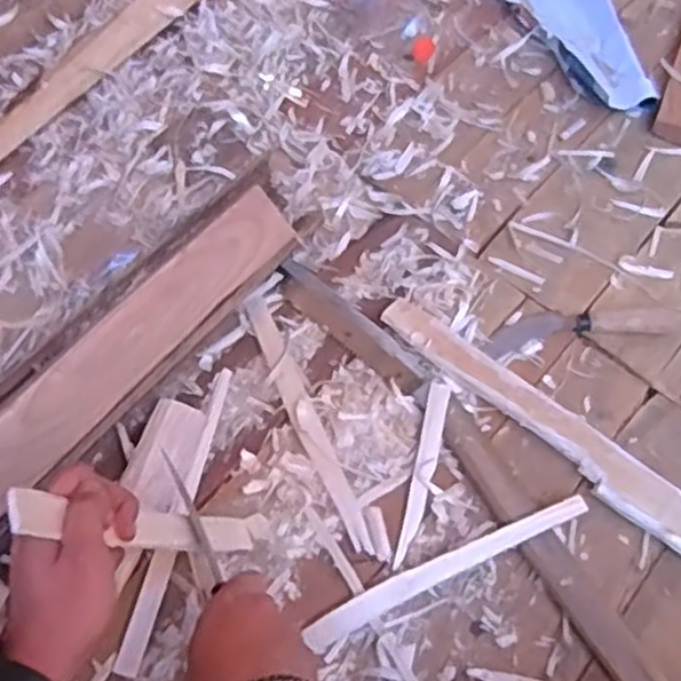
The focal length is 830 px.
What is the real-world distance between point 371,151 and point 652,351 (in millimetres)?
358

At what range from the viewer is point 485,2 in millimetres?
993

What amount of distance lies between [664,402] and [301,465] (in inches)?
13.33

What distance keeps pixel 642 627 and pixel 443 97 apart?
58.1cm

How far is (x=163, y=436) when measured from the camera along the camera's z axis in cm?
69.6

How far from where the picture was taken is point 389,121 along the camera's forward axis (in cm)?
90.1

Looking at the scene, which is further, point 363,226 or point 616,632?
point 363,226

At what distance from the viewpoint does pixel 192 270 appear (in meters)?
0.739

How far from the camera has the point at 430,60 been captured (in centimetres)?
93.1

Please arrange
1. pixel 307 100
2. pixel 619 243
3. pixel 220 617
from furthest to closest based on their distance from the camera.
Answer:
pixel 307 100 > pixel 619 243 > pixel 220 617

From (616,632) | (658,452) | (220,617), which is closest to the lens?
(220,617)

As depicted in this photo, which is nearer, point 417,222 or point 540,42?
point 417,222

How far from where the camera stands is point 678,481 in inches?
28.21

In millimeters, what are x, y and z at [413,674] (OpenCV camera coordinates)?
(57, 254, 640)

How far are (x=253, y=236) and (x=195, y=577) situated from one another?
0.980ft

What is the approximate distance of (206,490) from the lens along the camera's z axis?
0.710 m

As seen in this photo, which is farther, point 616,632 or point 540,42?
point 540,42

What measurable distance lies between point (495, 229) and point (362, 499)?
31.6cm

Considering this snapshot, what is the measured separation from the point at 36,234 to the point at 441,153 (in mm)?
414

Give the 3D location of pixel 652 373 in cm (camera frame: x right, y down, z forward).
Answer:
(29.5, 3.1, 76.1)

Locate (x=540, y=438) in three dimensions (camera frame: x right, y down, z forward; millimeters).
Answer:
(178, 87, 727)

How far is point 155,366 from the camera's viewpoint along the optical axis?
72.4cm

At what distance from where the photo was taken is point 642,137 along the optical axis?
89.3cm
